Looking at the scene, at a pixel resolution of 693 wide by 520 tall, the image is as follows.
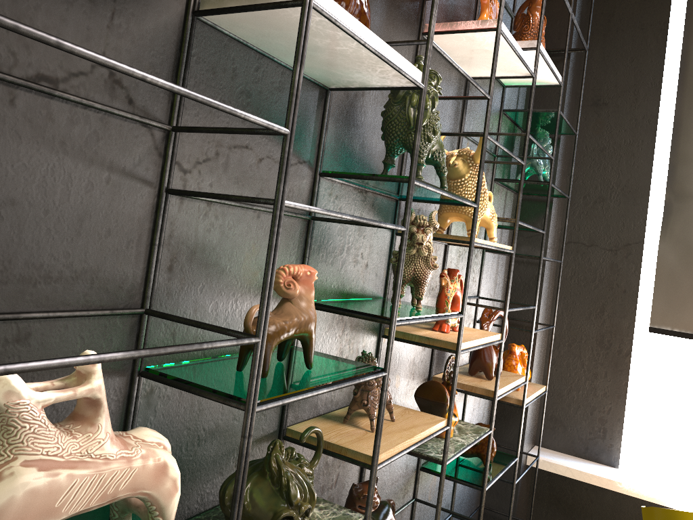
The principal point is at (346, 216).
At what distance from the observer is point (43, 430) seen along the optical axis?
2.45 ft

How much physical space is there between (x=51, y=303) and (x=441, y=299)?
1.36 metres

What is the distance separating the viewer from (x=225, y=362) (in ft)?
4.00

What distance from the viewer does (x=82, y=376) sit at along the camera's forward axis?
819 millimetres

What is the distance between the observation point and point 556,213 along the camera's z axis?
3308mm

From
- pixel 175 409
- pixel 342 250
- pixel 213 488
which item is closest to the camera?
pixel 175 409

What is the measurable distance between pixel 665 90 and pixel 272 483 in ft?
11.1

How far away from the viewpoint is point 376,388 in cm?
159

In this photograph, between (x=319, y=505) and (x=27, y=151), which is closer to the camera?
(x=27, y=151)

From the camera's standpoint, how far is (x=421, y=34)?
6.52 ft

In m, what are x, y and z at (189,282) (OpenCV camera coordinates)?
(-0.31, 0.13, 1.18)

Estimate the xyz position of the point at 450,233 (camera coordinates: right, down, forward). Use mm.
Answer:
(416, 67, 2397)

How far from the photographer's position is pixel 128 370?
3.53 ft

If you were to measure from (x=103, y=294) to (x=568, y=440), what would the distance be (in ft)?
9.94

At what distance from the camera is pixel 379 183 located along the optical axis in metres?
1.59

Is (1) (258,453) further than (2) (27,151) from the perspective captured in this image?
Yes

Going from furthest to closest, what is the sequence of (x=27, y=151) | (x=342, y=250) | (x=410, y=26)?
(x=410, y=26), (x=342, y=250), (x=27, y=151)

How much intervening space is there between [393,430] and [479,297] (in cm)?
131

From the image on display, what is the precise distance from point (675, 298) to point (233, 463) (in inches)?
105

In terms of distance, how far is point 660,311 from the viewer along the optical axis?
10.4 feet

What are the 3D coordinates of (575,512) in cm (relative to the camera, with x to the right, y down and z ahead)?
(125, 161, 326)

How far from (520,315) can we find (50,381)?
2.78 m

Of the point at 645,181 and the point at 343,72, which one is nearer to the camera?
the point at 343,72
